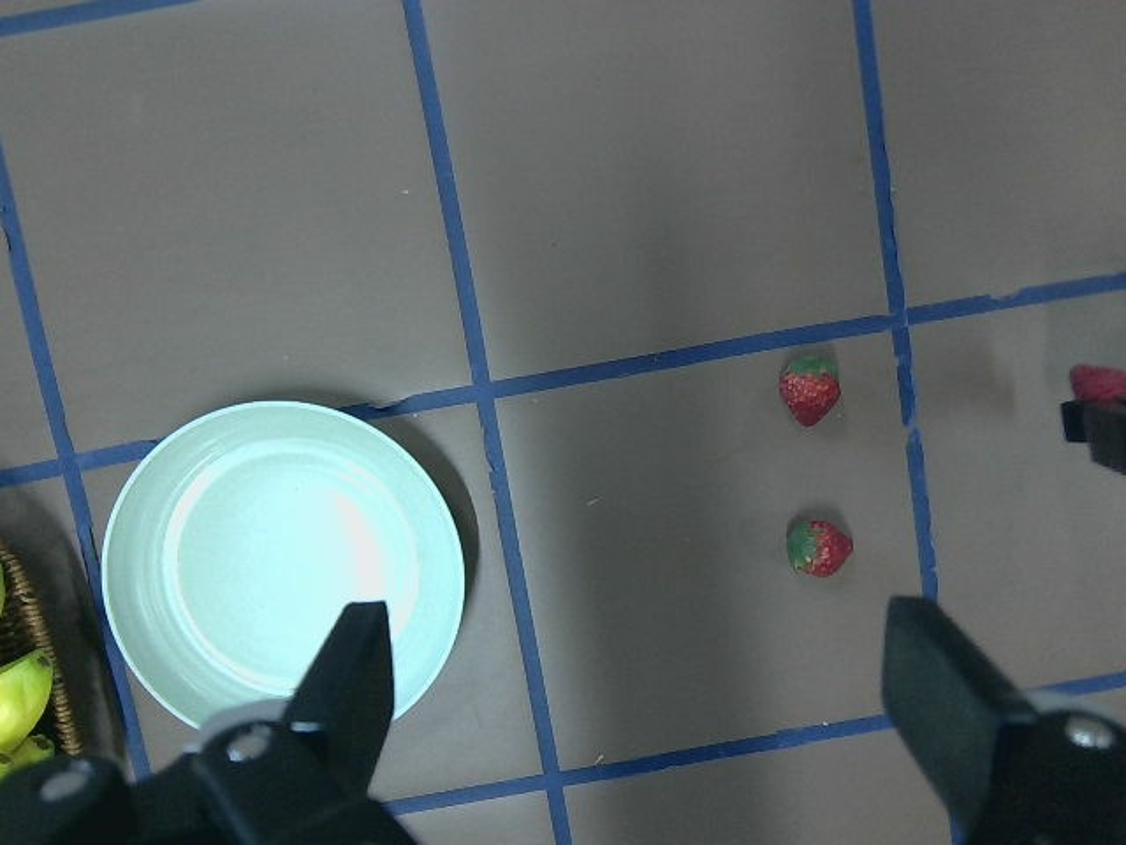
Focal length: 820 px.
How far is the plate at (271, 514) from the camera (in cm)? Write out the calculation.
True span ≈ 18.7 cm
Edge pixels: (102, 569), (460, 553)
Span in the image = sqrt((460 - 102)^2 + (569 - 553)^2) = 358 px
Distance = focal length * true span / span in the image = 820 * 18.7 / 358 = 42.8 cm
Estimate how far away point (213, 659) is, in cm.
45.3
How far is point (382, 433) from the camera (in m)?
0.425
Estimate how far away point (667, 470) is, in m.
0.458
